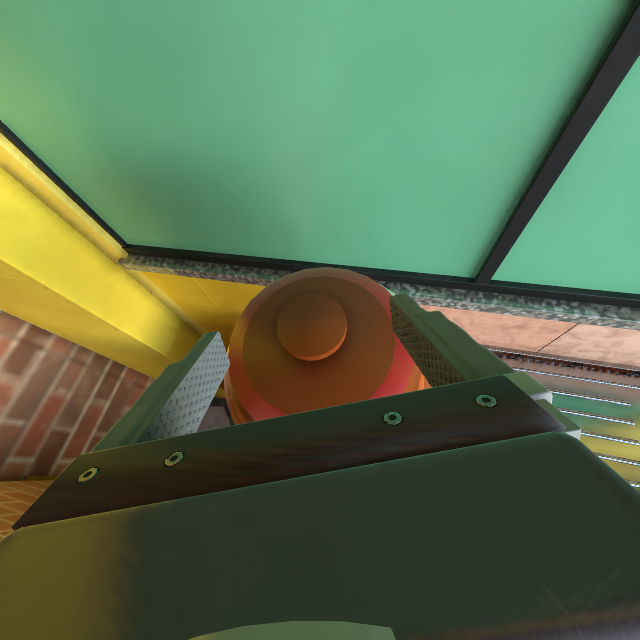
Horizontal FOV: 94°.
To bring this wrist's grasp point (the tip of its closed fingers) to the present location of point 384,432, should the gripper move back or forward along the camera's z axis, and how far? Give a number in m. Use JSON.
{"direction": "back", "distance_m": 0.122}

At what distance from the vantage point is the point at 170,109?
39.2cm

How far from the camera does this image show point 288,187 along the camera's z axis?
46.5 cm

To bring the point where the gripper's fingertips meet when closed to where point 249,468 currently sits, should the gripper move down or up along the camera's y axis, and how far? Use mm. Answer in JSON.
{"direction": "down", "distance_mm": 24}

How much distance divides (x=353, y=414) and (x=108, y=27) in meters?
0.484

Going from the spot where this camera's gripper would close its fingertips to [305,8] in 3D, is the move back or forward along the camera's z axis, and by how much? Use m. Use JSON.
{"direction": "forward", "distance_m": 0.090}

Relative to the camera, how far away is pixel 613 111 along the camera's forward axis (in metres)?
0.295

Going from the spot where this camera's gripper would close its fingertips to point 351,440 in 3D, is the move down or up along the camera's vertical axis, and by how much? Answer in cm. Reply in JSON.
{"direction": "down", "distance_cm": 1.8}

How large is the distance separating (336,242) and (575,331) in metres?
0.502

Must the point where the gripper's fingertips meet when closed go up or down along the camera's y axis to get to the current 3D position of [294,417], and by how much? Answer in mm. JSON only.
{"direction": "down", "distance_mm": 17}

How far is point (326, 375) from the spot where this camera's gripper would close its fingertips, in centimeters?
7.1

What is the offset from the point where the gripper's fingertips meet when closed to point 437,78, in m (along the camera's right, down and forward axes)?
(0.126, -0.250, 0.116)

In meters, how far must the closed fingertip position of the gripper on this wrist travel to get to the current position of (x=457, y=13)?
0.307

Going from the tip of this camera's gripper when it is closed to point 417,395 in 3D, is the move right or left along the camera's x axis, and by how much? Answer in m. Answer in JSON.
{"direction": "right", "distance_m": 0.031}

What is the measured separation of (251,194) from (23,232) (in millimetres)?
457

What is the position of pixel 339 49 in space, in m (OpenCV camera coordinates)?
(0.019, -0.269, 0.297)

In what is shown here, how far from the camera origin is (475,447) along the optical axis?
0.055 m

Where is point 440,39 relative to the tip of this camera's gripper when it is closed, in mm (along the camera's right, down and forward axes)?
(119, -265, 89)

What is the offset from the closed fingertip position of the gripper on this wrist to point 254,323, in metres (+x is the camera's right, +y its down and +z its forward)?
(-0.053, -0.004, 0.094)

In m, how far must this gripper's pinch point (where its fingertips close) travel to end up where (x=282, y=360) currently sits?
0.078
